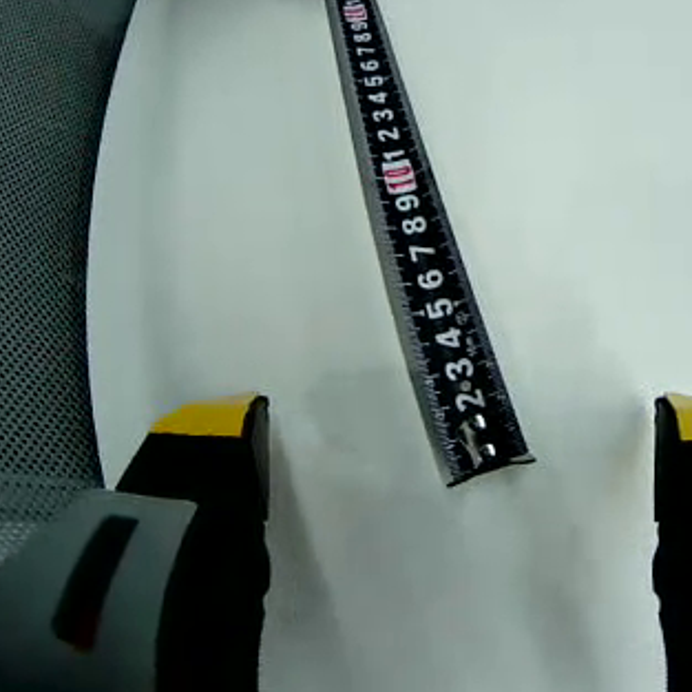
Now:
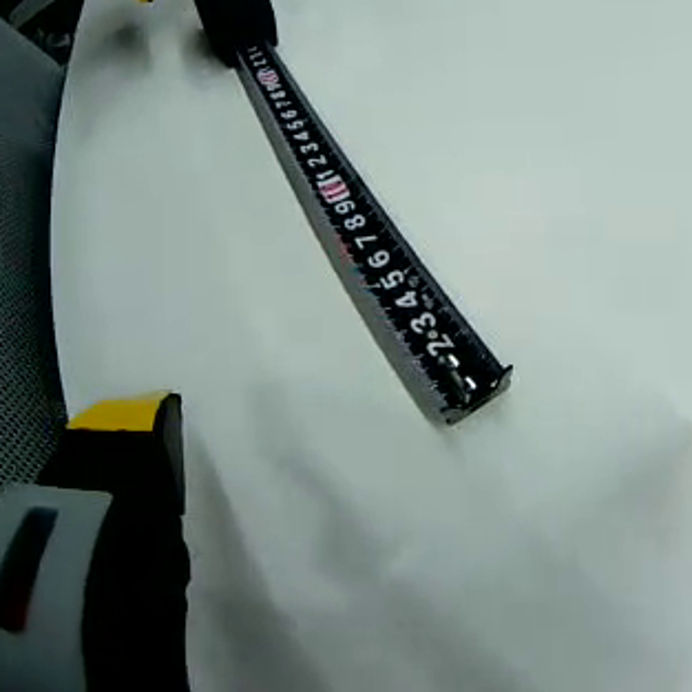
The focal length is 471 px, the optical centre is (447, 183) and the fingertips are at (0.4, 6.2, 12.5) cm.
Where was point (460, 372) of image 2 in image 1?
[481, 438]
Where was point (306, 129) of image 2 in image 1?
[384, 89]
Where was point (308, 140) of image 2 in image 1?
[384, 104]
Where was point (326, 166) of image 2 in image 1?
[396, 144]
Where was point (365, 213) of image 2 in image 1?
[428, 217]
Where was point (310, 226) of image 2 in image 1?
[366, 209]
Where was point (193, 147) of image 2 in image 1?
[261, 82]
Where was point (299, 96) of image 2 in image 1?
[385, 44]
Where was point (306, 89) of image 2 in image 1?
[394, 35]
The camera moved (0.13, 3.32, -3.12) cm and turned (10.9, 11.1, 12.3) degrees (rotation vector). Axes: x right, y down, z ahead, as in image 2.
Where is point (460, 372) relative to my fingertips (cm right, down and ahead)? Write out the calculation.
In image 1: (481, 438)
Lens distortion: too large to triangulate
Depth by eye ≈ 13.5 cm
Right of the camera ≈ 0.4 cm
Down from the camera ≈ 5.8 cm
Offset = (right, down, depth) − fingertips = (0.4, 5.8, 13.5) − (0.4, 6.2, 12.5) = (0.0, -0.4, 1.0) cm
Would closing now pinch that exact spot? maybe
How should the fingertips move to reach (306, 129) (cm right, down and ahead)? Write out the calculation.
In image 1: (384, 89)
Lens distortion: small
Without the rotation = (384, 89) rotated by (-10.9, -11.1, -12.3) degrees = (280, 203)
Parallax in y = 203 − 129 = 74 px
Pixels from centre = 203 − 183 = 20 px
Depth = (focal length × move down − pixels from centre × move ahead) ÷ parallax = (471 × 3.32 − 20 × (-3.12)) ÷ 74 = (1563.72 − (-62.4)) ÷ 74 = 1626.12 ÷ 74 = 22.0 cm
Right of the camera ≈ -6.8 cm
Down from the camera ≈ -2.6 cm
Offset = (right, down, depth) − fingertips = (-6.8, -2.6, 22.0) − (0.4, 6.2, 12.5) = (-7.2, -8.8, 9.5) cm
Would closing now pinch that exact spot? no
